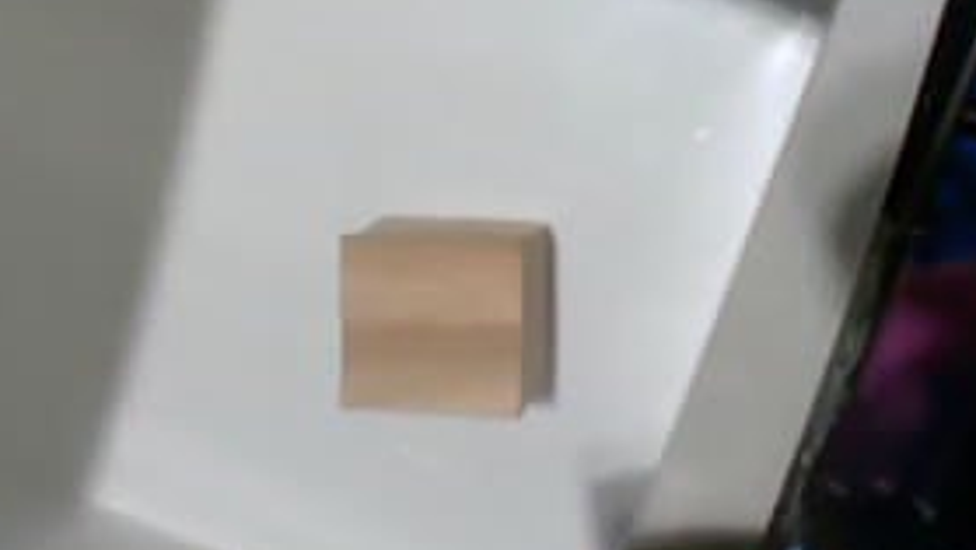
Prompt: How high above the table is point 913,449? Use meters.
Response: 0.000 m

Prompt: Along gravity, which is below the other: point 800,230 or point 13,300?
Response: point 13,300

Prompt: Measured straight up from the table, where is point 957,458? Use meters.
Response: 0.000 m

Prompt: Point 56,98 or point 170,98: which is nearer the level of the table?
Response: point 170,98

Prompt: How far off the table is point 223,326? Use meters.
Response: 0.089 m

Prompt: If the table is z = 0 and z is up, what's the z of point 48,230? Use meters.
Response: 0.113 m

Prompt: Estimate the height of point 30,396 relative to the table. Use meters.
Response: 0.108 m

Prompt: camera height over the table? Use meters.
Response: 0.377 m

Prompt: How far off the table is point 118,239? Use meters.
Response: 0.099 m

